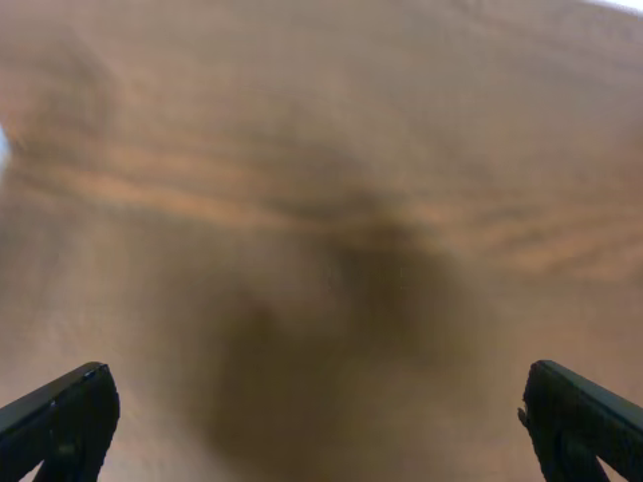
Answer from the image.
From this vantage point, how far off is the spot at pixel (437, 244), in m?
0.27
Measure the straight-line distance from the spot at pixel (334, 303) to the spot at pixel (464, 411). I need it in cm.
9
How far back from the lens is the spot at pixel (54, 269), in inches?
8
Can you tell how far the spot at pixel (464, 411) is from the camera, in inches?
9
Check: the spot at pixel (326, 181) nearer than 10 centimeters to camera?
Nope.
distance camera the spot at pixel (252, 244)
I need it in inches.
10
